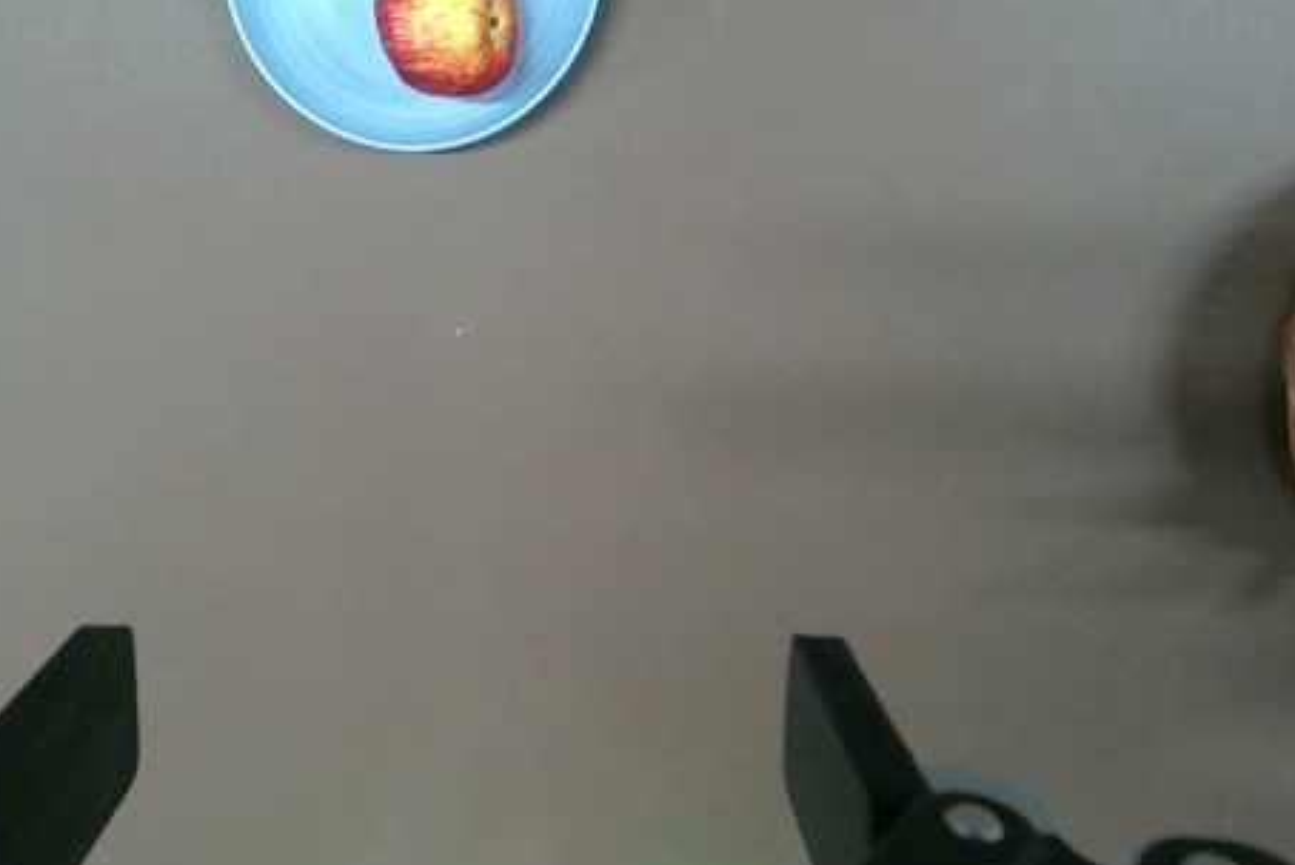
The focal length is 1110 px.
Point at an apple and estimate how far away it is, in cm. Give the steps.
Location: (446, 9)
Edges: (377, 22), (517, 22)
Size in pixels = 517 - 377 = 140 px
Physical size ≈ 6.8 cm
Distance from the camera = focal length · physical size / size in pixels = 1110 · 6.8 / 140 = 53.9 cm
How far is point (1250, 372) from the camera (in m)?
0.60
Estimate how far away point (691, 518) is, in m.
0.64
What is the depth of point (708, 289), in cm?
61.3
